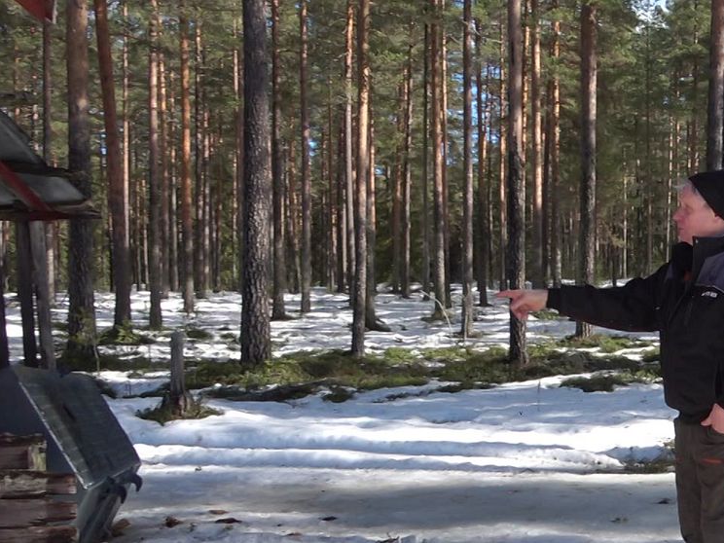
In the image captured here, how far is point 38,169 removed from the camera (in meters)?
4.93

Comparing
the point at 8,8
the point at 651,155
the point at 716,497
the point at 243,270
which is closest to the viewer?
the point at 716,497

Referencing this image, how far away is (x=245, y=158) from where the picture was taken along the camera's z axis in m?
12.8

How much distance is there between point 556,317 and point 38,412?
2328 cm

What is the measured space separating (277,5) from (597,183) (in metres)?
18.6

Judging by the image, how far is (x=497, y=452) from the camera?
7678mm

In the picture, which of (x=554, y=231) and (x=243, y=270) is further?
(x=554, y=231)

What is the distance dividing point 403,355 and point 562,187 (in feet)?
70.6

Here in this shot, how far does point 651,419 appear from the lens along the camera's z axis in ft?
28.5

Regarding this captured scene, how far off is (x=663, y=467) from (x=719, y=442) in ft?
14.7

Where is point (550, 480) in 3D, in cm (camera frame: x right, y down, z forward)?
(168, 186, 650)

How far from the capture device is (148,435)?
8.46 metres

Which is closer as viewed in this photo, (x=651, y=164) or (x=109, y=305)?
(x=109, y=305)

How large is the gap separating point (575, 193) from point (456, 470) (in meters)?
31.9

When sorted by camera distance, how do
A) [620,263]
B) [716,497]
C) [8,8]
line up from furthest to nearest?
[620,263]
[8,8]
[716,497]

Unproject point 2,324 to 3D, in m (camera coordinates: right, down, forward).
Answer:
(-2.79, 0.41, 5.62)

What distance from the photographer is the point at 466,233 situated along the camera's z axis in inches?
817

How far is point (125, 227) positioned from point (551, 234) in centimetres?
1909

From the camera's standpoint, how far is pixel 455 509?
18.3 feet

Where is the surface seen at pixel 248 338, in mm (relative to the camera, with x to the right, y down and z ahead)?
(-2026, 1190, 12987)

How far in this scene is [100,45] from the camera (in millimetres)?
17208

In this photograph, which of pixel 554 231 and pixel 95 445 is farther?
pixel 554 231

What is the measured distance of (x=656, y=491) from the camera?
5762 millimetres
